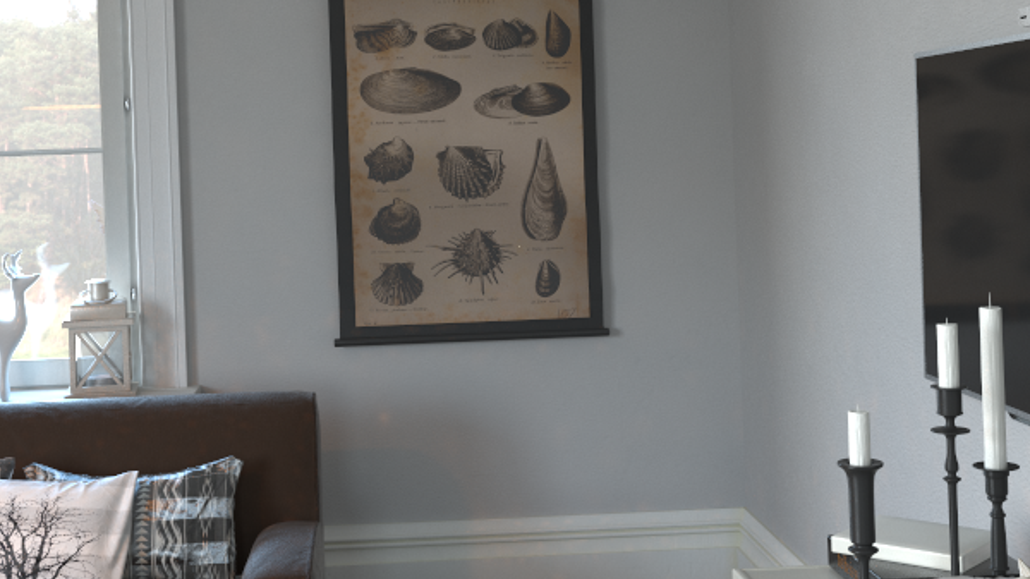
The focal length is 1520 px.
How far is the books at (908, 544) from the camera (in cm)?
225.7
